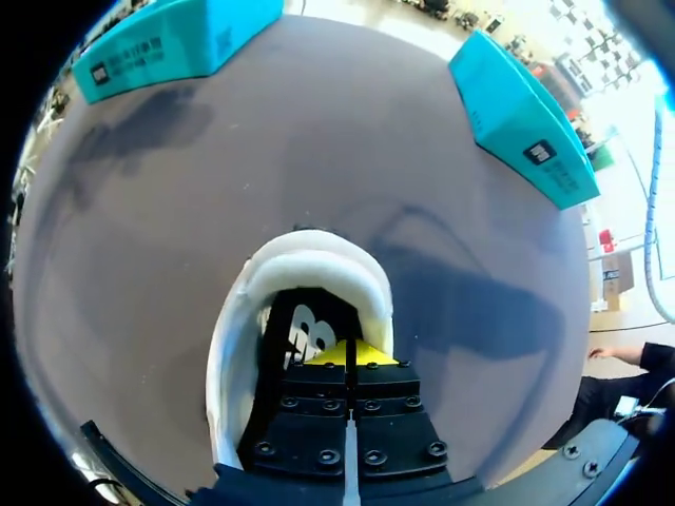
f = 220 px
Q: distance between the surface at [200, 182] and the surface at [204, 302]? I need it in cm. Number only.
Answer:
10.6
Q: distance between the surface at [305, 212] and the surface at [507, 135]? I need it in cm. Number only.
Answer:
31.8
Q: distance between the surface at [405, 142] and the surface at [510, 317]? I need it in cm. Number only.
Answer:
26.6
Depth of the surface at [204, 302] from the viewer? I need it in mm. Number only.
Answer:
146
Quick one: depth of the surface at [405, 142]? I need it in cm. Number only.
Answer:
23.1
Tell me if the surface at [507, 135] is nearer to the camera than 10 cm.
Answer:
No
